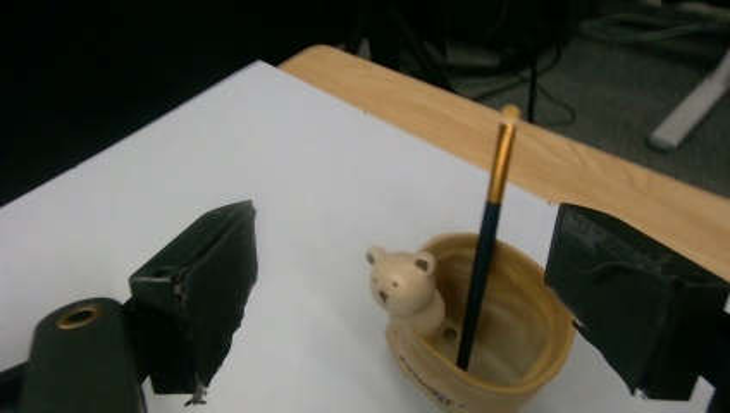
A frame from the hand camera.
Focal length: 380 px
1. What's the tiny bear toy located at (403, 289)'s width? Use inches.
1.0 in.
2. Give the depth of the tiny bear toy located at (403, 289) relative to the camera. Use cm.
14.6 cm.
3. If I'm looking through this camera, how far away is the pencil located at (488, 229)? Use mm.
162 mm.
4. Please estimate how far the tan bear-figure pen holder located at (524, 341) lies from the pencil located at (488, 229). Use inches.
2.8 in.
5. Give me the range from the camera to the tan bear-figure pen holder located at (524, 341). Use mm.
190 mm.
